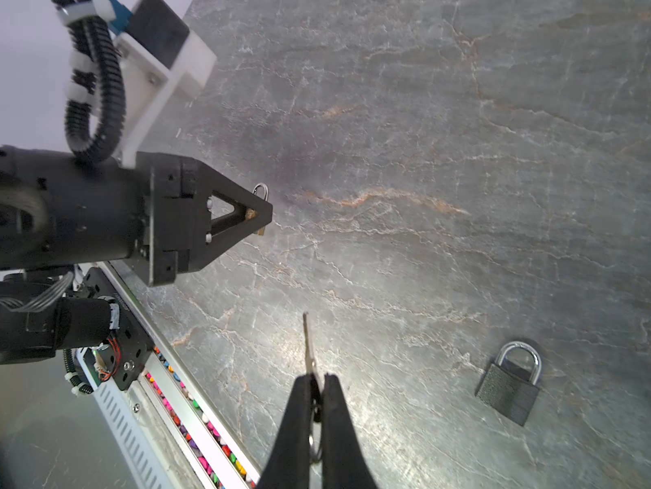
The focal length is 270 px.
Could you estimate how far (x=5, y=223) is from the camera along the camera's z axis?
11.0 cm

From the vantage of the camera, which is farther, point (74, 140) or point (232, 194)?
point (232, 194)

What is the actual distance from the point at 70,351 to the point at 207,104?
1.374 ft

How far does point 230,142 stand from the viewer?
38.3cm

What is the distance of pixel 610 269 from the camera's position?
20.8 cm

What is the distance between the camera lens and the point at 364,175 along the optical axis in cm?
29.5

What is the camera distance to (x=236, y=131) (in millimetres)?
383

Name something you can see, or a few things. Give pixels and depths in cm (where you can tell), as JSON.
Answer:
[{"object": "grey padlock", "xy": [510, 387], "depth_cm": 20.7}, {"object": "rail", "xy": [188, 423], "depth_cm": 32.1}, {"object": "silver key", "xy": [308, 342]}]

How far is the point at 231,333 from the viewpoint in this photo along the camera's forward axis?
31.9 cm

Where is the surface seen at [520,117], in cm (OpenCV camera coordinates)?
(17.3, -10.7, 24.9)

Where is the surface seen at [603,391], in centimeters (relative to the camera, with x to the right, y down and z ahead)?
(18.9, 9.4, 19.8)

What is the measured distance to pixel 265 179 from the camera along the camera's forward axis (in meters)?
0.346

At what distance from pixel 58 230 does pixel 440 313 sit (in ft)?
0.861

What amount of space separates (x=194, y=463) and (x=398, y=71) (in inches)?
18.45

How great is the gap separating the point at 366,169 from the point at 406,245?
89 mm

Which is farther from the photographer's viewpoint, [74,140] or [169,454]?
[169,454]

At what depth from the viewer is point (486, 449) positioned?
21.5cm

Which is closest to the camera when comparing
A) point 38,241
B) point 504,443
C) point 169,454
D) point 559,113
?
point 38,241
